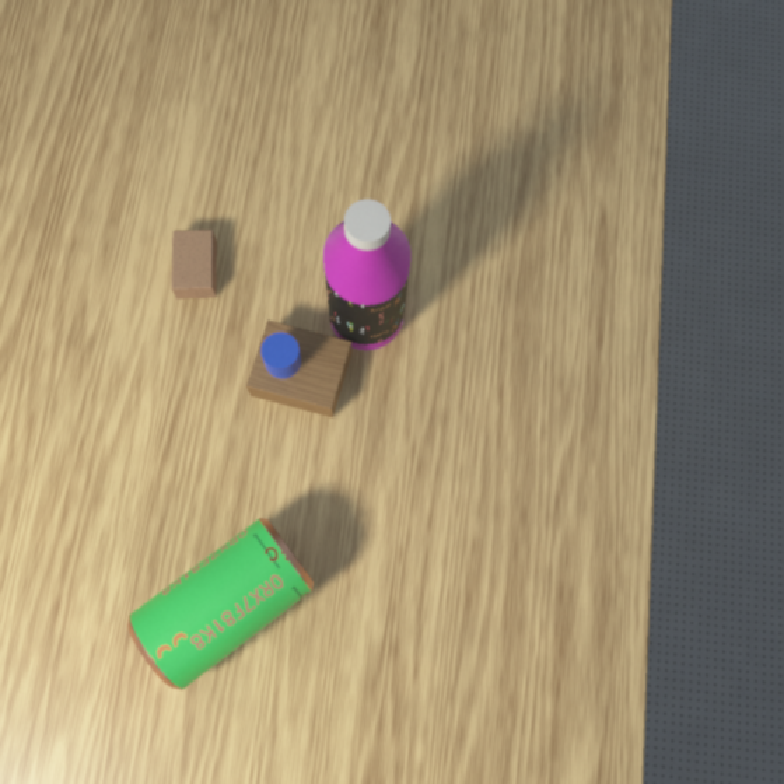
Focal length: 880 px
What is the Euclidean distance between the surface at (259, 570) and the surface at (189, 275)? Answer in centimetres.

25.4 cm

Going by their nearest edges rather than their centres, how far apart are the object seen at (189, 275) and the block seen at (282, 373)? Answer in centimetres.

5.6 cm

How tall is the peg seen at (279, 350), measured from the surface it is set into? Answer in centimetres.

2.8 cm

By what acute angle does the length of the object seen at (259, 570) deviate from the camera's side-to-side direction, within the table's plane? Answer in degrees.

38°

